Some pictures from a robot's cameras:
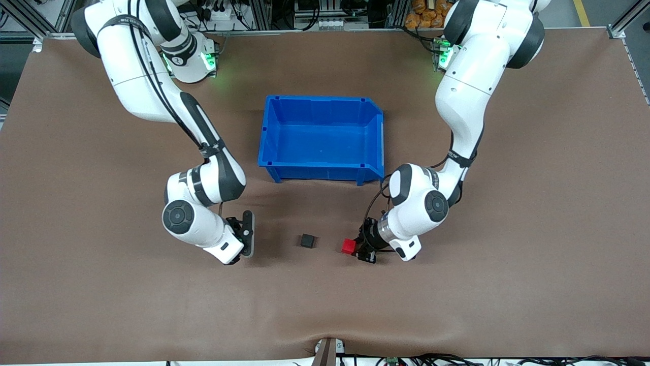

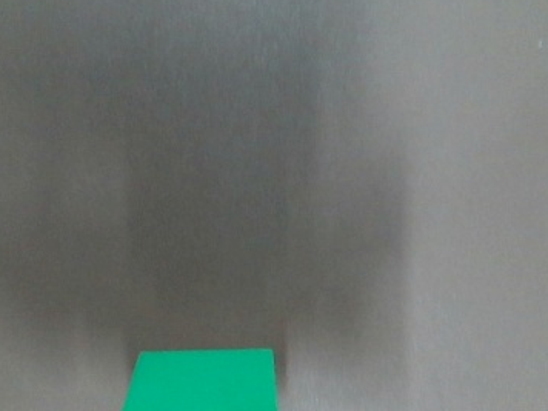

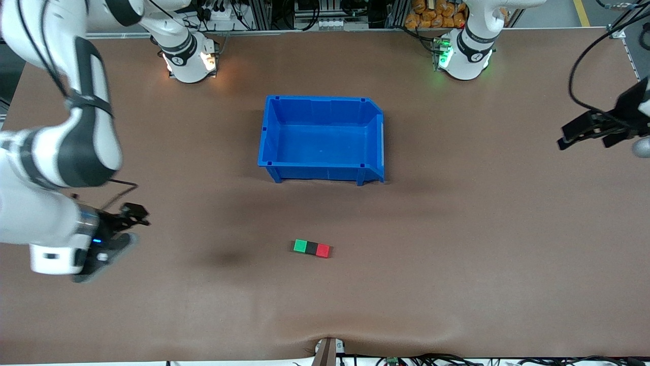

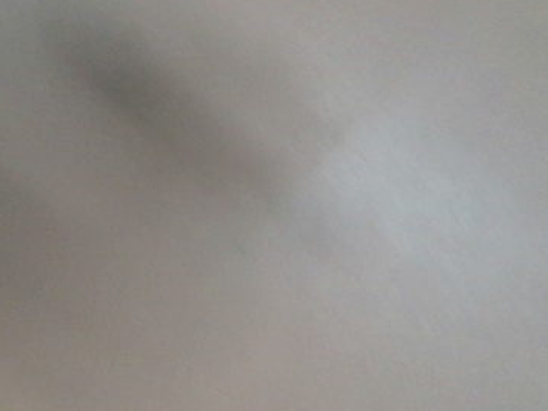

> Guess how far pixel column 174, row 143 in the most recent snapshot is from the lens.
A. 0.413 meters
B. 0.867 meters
A
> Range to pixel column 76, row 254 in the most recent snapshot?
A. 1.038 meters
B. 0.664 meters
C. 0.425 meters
C
